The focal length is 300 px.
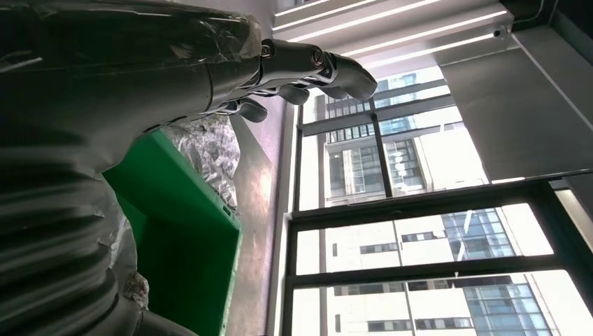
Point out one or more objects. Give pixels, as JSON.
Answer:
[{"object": "tall panes", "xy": [419, 232]}]

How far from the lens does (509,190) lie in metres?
2.407
